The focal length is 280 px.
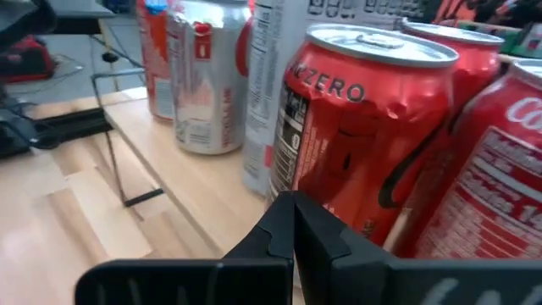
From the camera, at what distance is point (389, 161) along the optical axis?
0.104 metres

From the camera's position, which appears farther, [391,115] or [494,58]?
[494,58]

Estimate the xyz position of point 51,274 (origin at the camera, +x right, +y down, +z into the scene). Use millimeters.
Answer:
(-228, 125, 285)

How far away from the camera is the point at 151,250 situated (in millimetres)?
322

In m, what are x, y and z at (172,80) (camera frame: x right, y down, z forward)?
(-0.075, -0.057, 0.211)

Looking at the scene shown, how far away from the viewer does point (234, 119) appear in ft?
0.728

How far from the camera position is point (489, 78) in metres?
0.137

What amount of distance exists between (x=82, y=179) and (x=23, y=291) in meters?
0.176

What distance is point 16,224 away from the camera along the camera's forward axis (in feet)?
1.089

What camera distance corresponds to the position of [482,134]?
86 mm

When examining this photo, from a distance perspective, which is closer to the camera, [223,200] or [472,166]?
[472,166]

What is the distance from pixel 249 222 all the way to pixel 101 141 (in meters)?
0.434

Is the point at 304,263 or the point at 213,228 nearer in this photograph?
the point at 304,263

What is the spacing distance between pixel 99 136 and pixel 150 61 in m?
0.336

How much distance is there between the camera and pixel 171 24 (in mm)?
188

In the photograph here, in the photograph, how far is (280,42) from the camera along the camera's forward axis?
0.467 ft

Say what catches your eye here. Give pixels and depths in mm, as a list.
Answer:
- silver can (203,80): 197 mm
- dented red Zero can (365,127): 99 mm

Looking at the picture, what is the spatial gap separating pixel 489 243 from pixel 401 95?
0.189 feet
